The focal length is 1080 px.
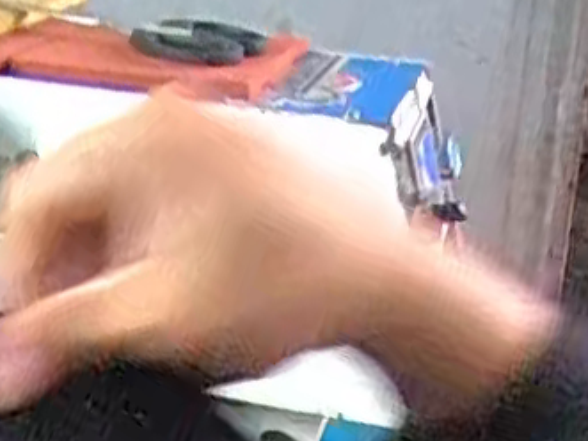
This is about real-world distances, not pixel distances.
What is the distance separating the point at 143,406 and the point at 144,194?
60mm

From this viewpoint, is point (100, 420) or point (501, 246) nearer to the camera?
point (100, 420)

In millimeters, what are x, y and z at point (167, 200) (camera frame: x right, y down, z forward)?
(-35, -6, 301)

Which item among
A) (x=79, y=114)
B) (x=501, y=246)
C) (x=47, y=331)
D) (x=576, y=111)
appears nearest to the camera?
(x=47, y=331)

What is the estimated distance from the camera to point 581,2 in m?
1.320

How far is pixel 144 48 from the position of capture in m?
0.595

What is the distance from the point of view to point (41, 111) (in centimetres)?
56.0

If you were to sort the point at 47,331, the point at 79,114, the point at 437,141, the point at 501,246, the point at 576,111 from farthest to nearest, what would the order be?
the point at 501,246, the point at 576,111, the point at 437,141, the point at 79,114, the point at 47,331

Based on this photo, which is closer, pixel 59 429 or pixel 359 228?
pixel 59 429

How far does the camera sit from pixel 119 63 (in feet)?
1.887

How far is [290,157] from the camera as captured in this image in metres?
0.570

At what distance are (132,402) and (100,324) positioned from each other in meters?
0.029

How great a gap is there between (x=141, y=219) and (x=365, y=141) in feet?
0.810

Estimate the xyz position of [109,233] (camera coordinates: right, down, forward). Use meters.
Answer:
(-0.052, 0.004, 0.301)

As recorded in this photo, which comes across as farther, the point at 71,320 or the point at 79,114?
the point at 79,114

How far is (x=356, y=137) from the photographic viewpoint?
0.529m

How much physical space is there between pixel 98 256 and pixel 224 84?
263mm

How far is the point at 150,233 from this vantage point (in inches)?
11.79

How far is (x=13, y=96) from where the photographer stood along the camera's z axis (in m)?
0.563

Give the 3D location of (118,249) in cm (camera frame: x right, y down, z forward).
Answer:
(-4.9, 0.8, 30.1)

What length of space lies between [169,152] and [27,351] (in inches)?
2.63

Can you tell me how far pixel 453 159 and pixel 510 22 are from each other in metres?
0.954

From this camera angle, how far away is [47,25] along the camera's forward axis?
0.635 meters
